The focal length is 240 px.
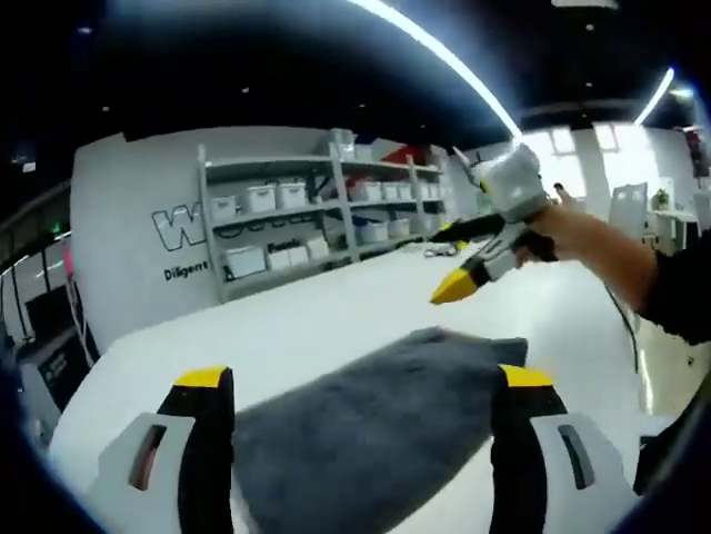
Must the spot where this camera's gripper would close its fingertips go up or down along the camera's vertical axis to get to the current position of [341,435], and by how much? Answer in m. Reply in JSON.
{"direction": "down", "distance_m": 0.097}

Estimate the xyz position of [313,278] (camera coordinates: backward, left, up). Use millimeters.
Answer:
(-1126, 221, -59)

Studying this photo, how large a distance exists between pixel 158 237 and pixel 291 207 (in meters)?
1.545

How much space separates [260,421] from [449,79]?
383.1 cm

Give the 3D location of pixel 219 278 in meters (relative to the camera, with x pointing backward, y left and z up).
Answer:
(-1.811, 1.230, -0.107)

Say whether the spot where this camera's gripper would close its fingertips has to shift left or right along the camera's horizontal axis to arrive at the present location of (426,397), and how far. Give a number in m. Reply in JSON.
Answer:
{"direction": "right", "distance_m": 0.068}

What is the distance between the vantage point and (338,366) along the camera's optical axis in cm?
33.7

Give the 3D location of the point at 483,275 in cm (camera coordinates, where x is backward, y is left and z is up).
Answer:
(-21.8, -12.7, -0.9)

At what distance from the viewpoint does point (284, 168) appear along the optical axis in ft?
7.992

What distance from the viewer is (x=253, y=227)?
2.564 metres

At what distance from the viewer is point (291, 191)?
2.202 meters

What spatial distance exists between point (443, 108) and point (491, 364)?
4.305 meters

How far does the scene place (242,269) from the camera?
85.01 inches

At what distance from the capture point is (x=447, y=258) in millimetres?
1004

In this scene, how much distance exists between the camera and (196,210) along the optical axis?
2120 mm

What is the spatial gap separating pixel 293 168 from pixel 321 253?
1.064 meters

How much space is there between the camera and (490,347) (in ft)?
0.830

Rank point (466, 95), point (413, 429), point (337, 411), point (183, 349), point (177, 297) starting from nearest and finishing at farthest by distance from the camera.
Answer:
point (413, 429) < point (337, 411) < point (183, 349) < point (177, 297) < point (466, 95)

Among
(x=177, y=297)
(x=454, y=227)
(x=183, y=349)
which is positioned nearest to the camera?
(x=454, y=227)

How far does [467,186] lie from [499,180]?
18.696ft

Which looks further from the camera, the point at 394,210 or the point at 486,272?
the point at 394,210

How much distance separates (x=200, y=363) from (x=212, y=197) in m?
2.451

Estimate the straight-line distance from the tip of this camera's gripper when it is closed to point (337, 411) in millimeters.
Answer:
121

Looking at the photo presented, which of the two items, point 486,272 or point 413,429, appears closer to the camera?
point 413,429

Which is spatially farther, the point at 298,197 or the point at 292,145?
the point at 292,145

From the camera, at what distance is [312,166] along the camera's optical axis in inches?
102.39

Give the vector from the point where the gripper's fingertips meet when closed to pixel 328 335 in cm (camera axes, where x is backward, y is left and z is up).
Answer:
(-33.8, 6.1, -8.9)
